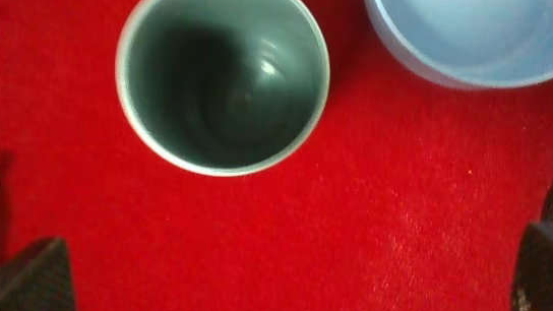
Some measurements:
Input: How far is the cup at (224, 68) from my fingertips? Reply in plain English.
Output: The gap between the jaw tips and the cup at (224, 68) is about 0.185 metres.
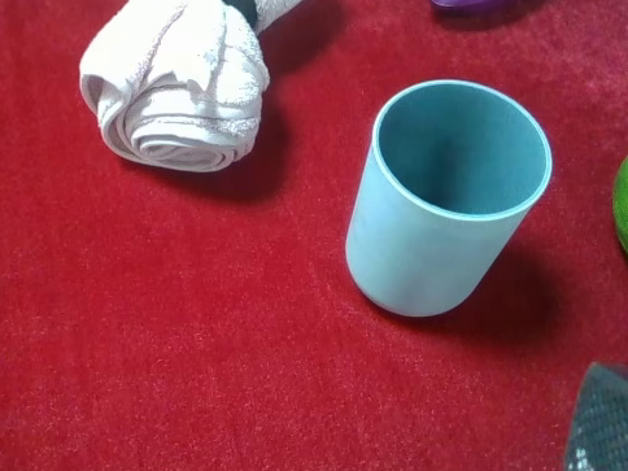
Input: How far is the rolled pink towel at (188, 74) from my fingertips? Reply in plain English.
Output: The gap between the jaw tips and the rolled pink towel at (188, 74) is about 0.252 metres.
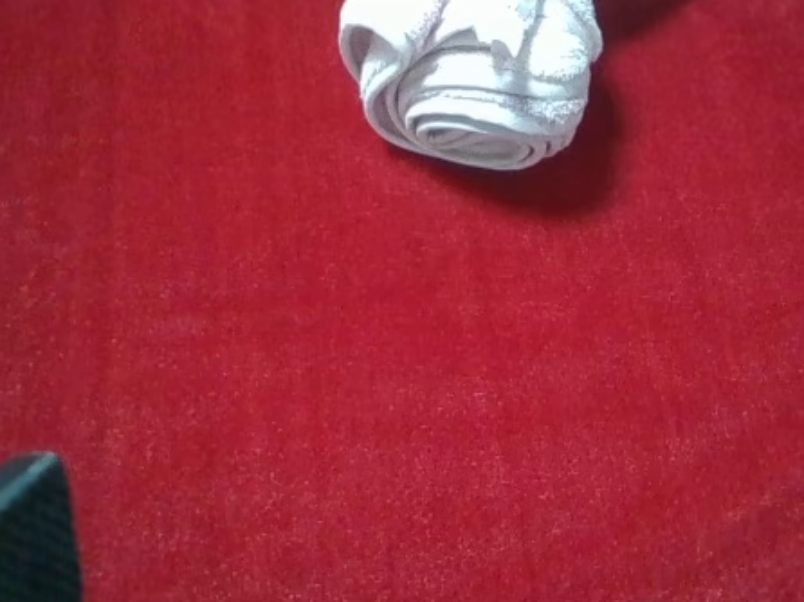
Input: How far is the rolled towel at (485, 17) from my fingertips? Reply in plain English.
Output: The gap between the jaw tips and the rolled towel at (485, 17) is about 0.258 metres.
